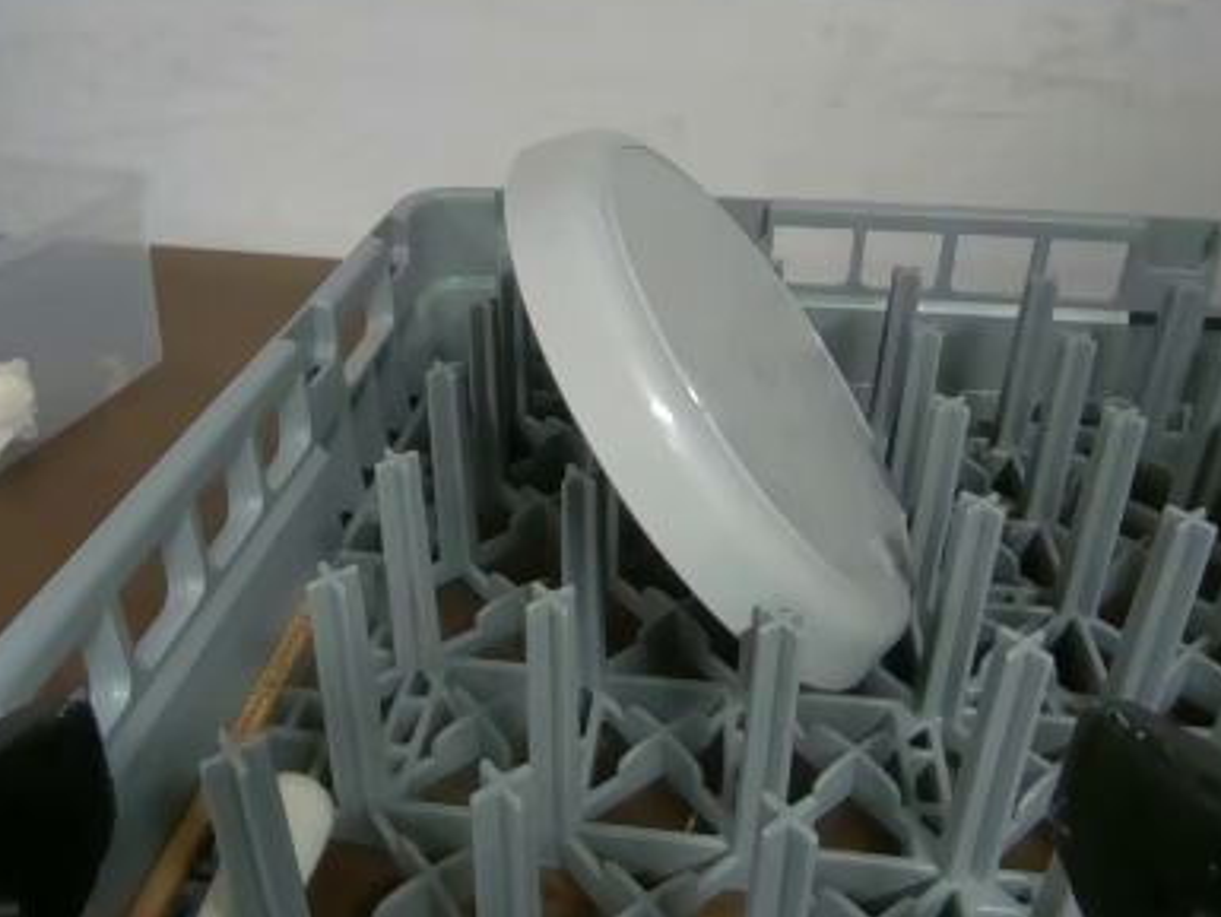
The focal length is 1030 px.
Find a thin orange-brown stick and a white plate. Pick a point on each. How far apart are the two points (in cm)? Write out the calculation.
Thin orange-brown stick: at (185, 848), depth ≈ 26.4 cm
White plate: at (692, 363), depth ≈ 24.8 cm
Offset in the image plane ≈ 18.0 cm
Depth offset = 26.4 - 24.8 = 1.6 cm
Straight-line distance = √(offset in the image plane² + depth offset²) = √(18.0² + 1.6²) = 18.1 cm
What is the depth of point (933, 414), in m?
0.318
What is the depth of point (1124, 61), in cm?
52.4
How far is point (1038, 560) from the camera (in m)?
0.376
